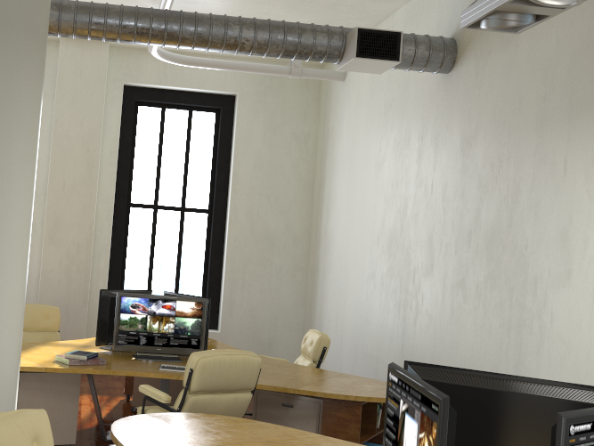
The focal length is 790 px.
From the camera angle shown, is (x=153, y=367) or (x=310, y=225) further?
(x=310, y=225)

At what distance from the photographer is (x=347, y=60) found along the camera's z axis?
698 centimetres

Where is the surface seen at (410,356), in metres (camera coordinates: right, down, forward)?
(1.03, 1.24, 7.71)

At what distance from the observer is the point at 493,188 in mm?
6520

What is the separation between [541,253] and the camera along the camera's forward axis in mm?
5825

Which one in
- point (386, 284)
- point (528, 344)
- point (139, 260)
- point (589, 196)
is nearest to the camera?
point (589, 196)

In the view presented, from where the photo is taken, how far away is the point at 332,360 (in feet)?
32.3

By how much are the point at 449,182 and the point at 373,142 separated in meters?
2.01

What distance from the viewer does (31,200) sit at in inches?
162

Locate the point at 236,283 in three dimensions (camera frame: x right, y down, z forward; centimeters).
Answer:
(-83, 83, 1093)

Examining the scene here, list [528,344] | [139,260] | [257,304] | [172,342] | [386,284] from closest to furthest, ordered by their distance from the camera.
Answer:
1. [528,344]
2. [172,342]
3. [386,284]
4. [257,304]
5. [139,260]

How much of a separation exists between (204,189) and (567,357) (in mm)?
14251

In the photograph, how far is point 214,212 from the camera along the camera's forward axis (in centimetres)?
1107

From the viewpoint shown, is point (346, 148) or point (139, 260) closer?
point (346, 148)

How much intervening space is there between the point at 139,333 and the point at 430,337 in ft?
8.46

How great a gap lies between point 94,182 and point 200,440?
6863mm

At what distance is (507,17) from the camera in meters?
3.92

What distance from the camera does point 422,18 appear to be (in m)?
8.13

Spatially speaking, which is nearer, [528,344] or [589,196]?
[589,196]

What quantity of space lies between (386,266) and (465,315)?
1.78 metres

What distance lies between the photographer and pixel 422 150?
7856 millimetres

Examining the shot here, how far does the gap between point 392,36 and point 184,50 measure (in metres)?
4.46

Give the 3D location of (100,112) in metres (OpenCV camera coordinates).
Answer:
(-2.60, -1.48, 10.28)
